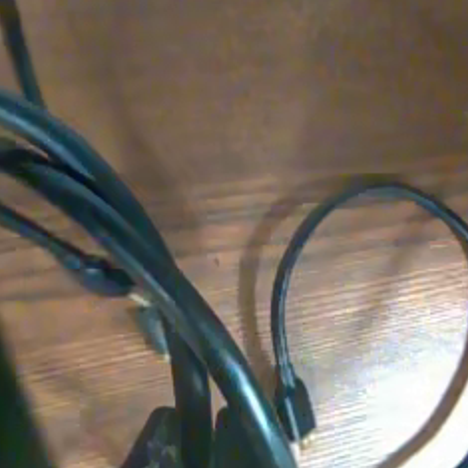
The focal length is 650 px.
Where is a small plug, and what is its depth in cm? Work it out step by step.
Location: (293, 403)
Edges: (288, 385), (303, 445)
Apparent size = sqrt((303 - 288)^2 + (445 - 385)^2) = 62 px
True size ≈ 2.4 cm
Distance from the camera = focal length * true size / apparent size = 650 * 2.4 / 62 = 25.2 cm
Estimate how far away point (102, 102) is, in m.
0.262
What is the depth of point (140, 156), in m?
0.262
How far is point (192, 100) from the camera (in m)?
0.271
